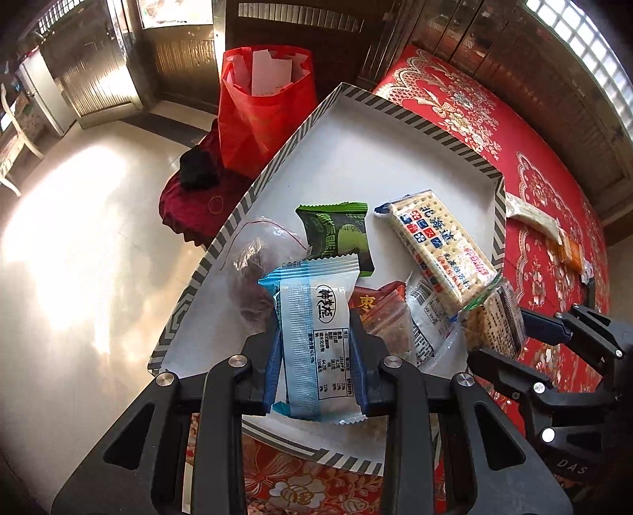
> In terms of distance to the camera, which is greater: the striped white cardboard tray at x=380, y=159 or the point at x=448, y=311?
the striped white cardboard tray at x=380, y=159
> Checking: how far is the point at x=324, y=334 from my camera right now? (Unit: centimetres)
10.1 cm
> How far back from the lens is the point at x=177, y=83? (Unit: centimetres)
107.6 cm
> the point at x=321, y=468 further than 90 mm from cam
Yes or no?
yes
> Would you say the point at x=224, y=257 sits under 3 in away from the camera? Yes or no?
no
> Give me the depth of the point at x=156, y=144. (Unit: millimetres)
1114 mm
